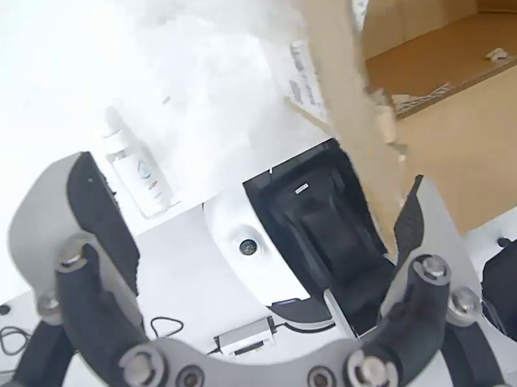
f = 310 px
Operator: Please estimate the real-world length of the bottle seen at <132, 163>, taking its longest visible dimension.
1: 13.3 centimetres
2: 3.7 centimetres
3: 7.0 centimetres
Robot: 1
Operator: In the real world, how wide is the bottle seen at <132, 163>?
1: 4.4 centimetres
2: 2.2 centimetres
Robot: 1
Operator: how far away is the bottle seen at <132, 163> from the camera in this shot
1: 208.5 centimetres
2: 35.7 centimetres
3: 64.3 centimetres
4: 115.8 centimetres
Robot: 2
